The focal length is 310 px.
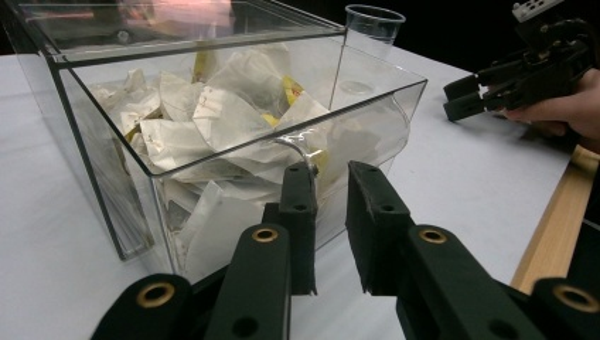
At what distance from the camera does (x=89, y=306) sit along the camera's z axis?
14.9cm

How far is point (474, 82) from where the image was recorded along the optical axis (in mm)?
399

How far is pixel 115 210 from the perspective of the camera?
5.49 inches

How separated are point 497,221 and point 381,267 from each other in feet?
0.70

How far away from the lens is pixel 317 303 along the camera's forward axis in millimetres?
166

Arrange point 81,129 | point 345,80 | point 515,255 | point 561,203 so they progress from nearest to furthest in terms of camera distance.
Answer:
point 81,129, point 345,80, point 515,255, point 561,203

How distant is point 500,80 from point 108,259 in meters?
0.44

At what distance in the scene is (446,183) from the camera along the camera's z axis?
27.0 centimetres

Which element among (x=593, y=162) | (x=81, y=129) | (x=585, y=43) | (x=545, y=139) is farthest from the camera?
(x=545, y=139)

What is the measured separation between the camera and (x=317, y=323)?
15.8 cm

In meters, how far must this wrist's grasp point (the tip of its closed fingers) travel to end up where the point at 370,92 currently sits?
0.10

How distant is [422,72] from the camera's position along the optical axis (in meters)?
0.51

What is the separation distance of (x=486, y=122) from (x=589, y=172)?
114mm

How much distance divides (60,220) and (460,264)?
0.22 metres

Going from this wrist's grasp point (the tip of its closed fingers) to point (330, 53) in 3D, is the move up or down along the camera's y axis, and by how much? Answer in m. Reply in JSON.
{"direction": "up", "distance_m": 0.082}

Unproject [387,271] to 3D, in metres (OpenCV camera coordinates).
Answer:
(0.022, 0.025, 0.077)

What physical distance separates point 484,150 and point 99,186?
347mm

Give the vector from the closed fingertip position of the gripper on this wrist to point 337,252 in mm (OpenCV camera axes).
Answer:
(14, 45, 80)

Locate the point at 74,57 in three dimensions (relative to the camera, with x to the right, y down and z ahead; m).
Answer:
(-0.068, -0.034, 0.091)

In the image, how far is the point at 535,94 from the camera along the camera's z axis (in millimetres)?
317

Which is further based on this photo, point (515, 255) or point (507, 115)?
point (507, 115)

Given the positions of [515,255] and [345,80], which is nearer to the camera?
[345,80]

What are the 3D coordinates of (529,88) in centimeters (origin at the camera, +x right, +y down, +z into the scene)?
(23.8, -8.5, 31.6)

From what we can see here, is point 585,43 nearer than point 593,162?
Yes

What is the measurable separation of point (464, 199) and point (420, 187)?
37 mm

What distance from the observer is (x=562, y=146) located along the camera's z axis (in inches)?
14.30

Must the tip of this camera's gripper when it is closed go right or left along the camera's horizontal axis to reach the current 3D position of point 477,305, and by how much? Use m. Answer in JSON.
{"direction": "right", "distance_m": 0.020}
